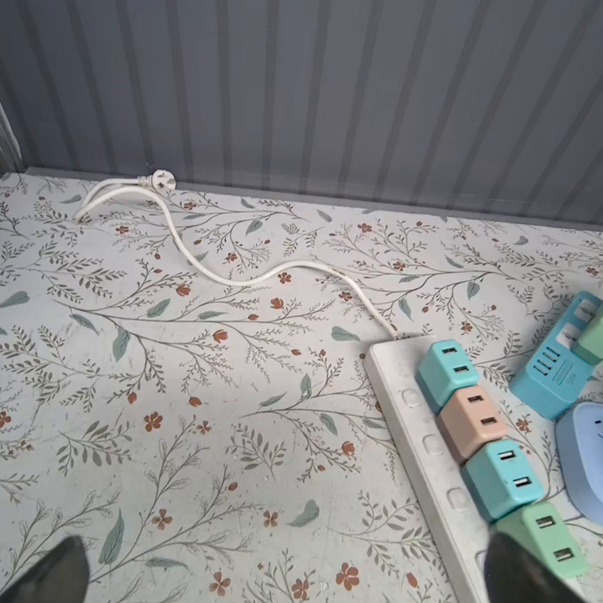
Operator: Would you say the teal adapter seen at (448, 372) is wider than 0.096 m?
Robot: no
Operator: I'd like to know which is nearer the camera: the white power strip seen at (460, 530) or the blue socket block seen at (551, 380).
Robot: That's the white power strip.
Operator: How far is the blue socket block seen at (551, 380) from the white power strip seen at (460, 530)?
Robot: Estimated: 0.179 m.
